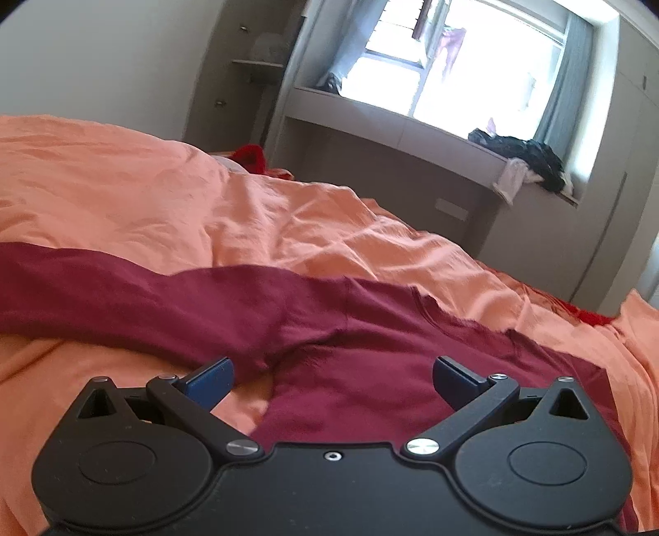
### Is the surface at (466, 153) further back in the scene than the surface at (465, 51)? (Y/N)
N.

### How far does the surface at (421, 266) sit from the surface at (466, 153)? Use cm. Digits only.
129.3

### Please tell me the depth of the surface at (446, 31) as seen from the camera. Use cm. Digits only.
180.5

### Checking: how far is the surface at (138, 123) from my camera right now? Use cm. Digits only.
119.0

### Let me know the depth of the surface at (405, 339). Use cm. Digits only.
32.8

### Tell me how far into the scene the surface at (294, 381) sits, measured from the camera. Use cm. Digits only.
24.8

